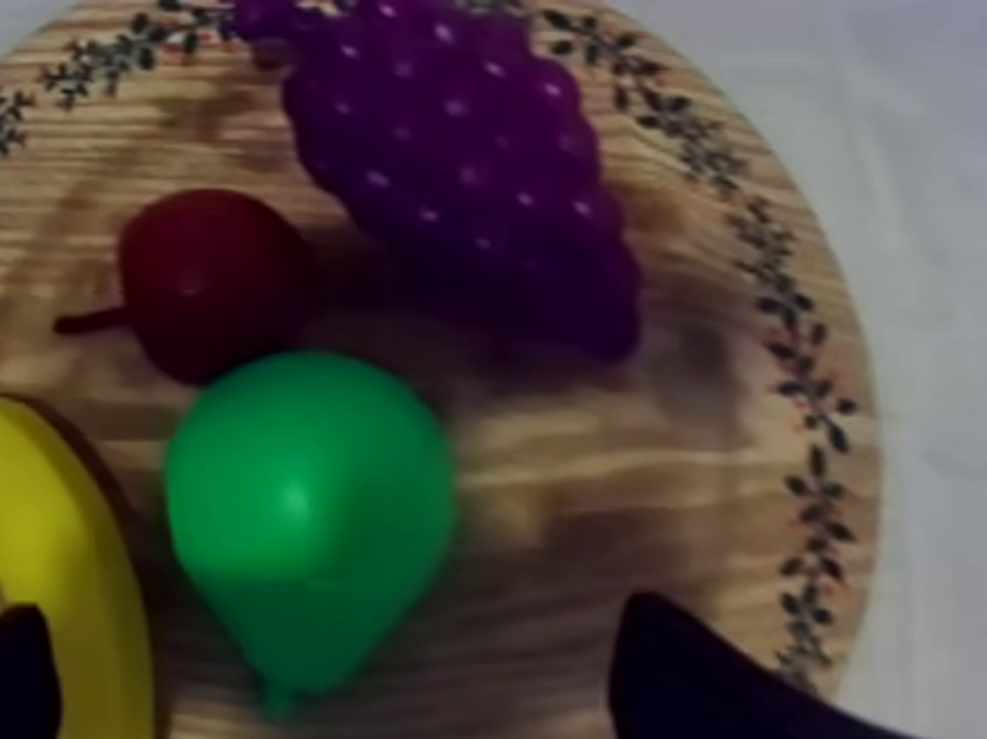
[request] i need the depth for the glossy green toy pear
Use cm. No need to be exact. Write numbers in words.
[reply] eighteen centimetres
[request] Before the grasp: does the glossy green toy pear fit within a 4 centimetres grip aperture?
[reply] nope
